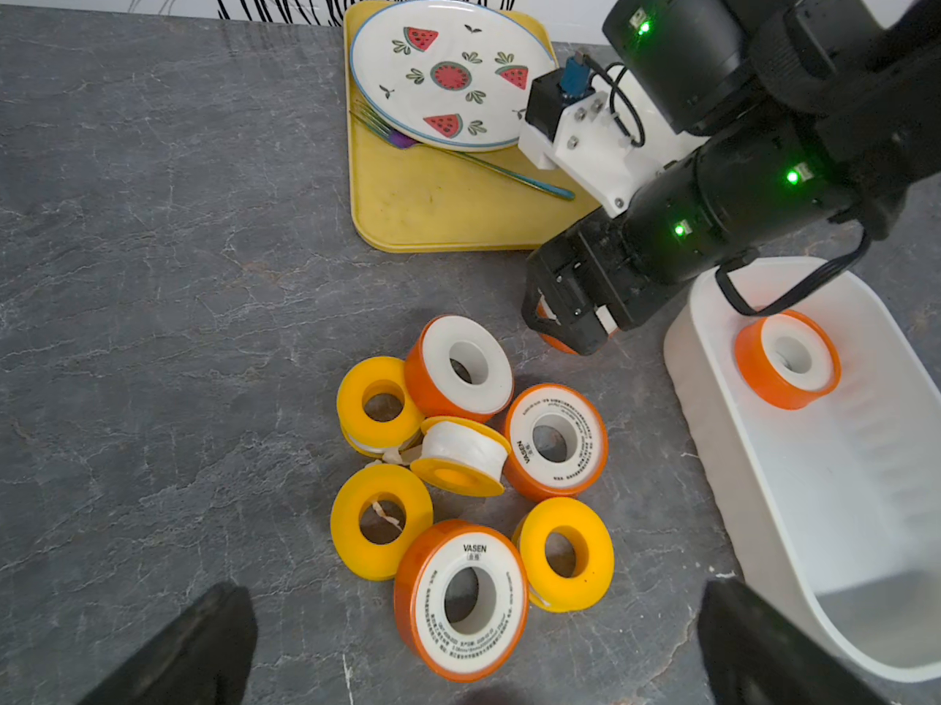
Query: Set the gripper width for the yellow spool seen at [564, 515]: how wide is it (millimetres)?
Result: Around 56 mm, I'd say.
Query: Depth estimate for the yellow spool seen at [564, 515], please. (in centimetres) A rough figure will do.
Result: It's about 30 cm away.
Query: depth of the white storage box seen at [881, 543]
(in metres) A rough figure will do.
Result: 0.35 m, roughly.
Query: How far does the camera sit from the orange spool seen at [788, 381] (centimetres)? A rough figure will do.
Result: Roughly 36 cm.
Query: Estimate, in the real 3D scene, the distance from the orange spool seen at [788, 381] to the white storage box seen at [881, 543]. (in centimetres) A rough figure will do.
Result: Looks like 12 cm.
